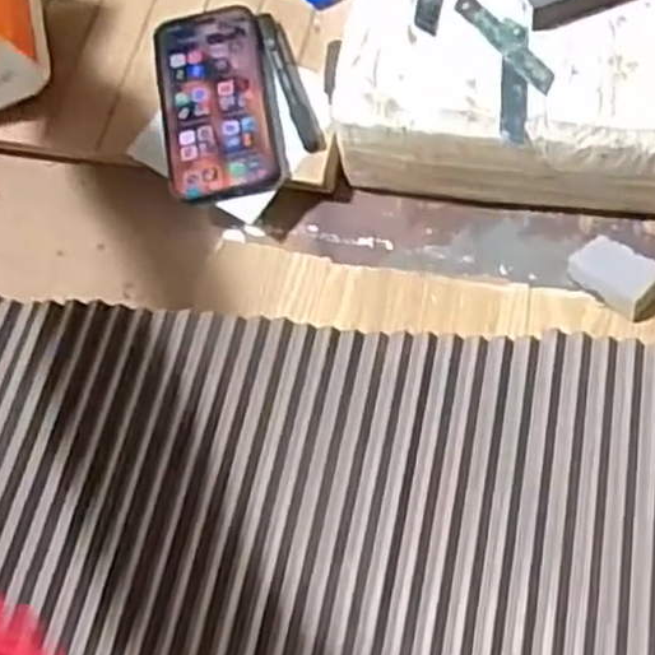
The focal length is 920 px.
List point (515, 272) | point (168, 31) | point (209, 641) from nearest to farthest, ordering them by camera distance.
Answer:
point (209, 641), point (515, 272), point (168, 31)

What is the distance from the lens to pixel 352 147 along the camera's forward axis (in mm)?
641

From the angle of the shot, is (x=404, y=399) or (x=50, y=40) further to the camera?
(x=50, y=40)

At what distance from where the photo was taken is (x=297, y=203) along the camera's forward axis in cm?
70.9

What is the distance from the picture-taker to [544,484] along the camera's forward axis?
49.1cm

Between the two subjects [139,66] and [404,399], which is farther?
[139,66]

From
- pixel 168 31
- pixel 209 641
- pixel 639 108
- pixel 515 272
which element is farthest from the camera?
pixel 168 31

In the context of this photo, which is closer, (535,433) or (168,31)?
(535,433)

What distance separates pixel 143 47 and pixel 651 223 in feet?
1.38

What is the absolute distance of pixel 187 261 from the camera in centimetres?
71.1

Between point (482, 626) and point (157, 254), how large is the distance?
1.269 feet

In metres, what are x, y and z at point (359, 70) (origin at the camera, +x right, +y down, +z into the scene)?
(0.024, -0.176, 0.629)

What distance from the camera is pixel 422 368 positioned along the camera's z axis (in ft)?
1.74

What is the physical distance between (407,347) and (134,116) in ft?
1.04

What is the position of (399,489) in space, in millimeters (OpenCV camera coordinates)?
(40, 88, 501)

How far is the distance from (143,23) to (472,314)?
35.9 centimetres

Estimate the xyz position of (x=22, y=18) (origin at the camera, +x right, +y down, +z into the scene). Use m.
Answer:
(-0.219, -0.225, 0.697)

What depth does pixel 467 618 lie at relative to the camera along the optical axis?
0.46 metres

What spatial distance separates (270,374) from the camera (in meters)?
0.54

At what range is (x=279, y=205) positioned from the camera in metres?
0.71

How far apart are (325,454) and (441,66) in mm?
279

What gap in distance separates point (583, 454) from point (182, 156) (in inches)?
14.57

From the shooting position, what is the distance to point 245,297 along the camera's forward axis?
2.269 ft
